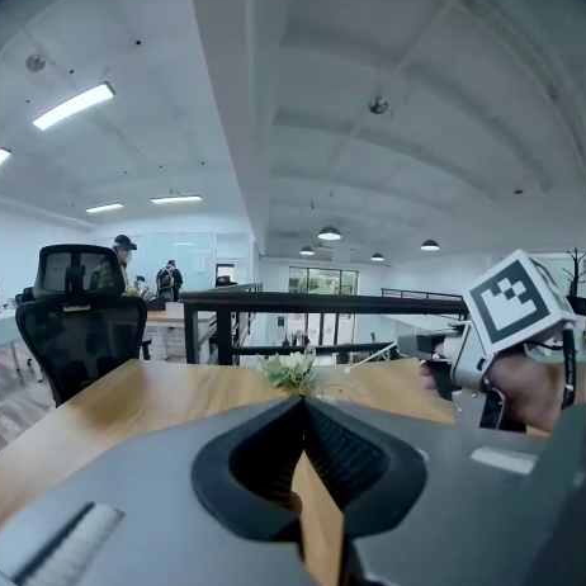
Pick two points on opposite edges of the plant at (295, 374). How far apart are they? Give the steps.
Physical size ≈ 16.5 cm
Endpoints: (264, 374), (316, 374)
Size in pixels = 316 - 264 = 52 px
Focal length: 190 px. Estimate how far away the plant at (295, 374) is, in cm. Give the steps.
Depth = focal length × physical size / size in pixels = 190 × 16.5 / 52 = 60.3 cm
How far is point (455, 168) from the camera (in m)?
2.982
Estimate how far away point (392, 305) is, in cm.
89.8
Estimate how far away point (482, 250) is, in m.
4.729
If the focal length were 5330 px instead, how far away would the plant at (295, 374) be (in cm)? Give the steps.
Depth = focal length × physical size / size in pixels = 5330 × 16.5 / 52 = 1691.2 cm
